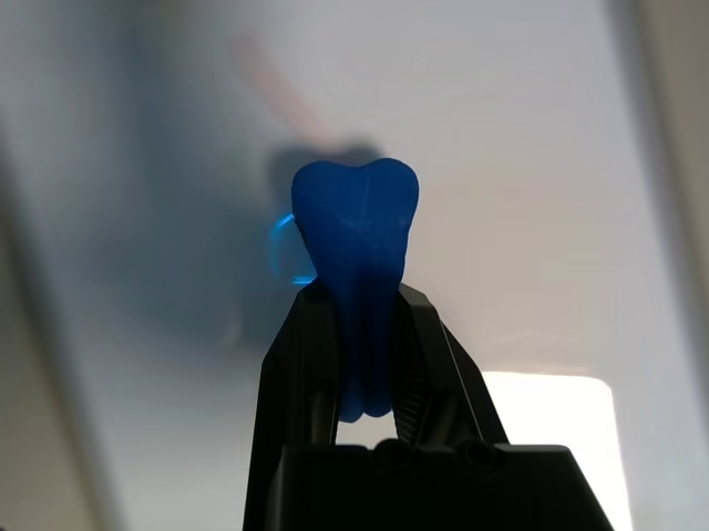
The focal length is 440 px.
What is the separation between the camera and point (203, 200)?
150mm

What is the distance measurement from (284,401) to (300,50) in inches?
4.54

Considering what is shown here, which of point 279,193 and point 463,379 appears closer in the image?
point 463,379

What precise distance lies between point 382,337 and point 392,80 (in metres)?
0.088

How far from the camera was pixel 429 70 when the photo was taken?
0.491 feet

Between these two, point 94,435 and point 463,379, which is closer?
point 463,379

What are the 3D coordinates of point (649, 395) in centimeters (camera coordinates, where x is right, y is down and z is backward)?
(12.5, 5.4, -18.0)

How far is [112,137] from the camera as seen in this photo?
14.4 cm

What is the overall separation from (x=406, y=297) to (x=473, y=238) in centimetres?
5.4

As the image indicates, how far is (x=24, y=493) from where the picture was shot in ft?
0.528

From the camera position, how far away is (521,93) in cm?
15.5

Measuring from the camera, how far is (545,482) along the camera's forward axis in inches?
2.48

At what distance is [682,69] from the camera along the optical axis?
6.22 inches

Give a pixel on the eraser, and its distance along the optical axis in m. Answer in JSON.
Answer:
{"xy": [357, 248], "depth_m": 0.121}

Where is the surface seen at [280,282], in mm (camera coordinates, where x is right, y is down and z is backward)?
(-24, 6, -157)

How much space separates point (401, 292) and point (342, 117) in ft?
0.216

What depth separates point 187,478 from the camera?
167 mm

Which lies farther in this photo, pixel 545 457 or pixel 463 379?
pixel 463 379
